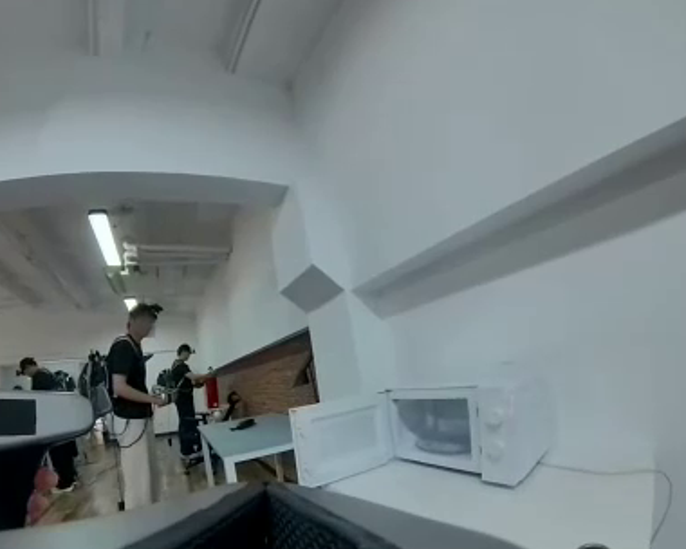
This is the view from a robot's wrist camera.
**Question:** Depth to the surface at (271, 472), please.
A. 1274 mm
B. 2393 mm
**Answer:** B

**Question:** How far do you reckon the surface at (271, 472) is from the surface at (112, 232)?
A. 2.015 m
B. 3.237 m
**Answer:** B

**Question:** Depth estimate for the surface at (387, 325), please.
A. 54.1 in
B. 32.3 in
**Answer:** A

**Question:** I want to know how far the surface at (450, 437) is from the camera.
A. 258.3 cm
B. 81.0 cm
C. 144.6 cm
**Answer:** B

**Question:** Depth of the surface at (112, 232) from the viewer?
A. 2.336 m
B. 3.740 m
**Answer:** A

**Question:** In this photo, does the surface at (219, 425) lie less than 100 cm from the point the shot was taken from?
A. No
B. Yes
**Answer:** A

